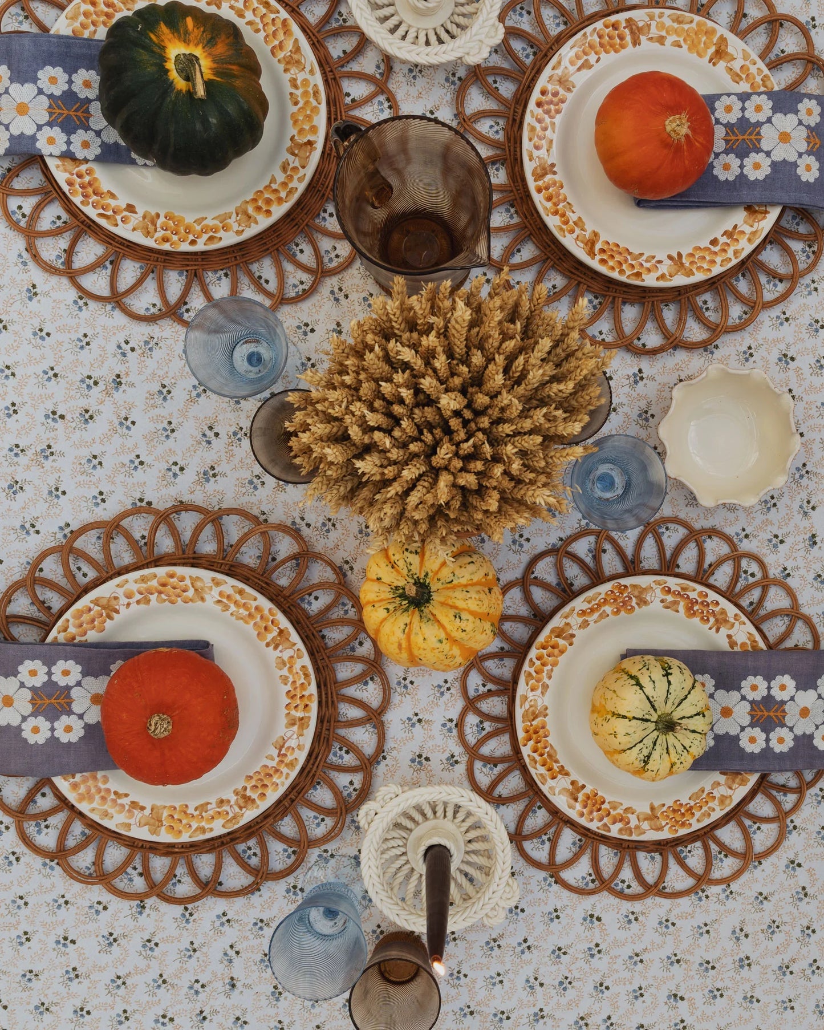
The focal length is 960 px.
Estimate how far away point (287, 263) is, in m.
0.946
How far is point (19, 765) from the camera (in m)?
0.909
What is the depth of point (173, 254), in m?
0.930
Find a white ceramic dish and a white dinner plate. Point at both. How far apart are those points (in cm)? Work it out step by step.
White ceramic dish: at (581, 167), depth ≈ 93.3 cm
White dinner plate: at (252, 679), depth ≈ 94.3 cm
Gap in the image plane ≈ 59.1 cm
Depth gap = 94.3 − 93.3 = 1.0 cm
Straight-line distance = √(gap in the image plane² + depth gap²) = √(59.1² + 1.0²) = 59.1 cm
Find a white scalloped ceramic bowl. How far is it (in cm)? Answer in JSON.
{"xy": [729, 436], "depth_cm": 97.1}
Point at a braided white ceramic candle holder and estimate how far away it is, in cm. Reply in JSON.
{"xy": [425, 829], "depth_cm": 90.5}
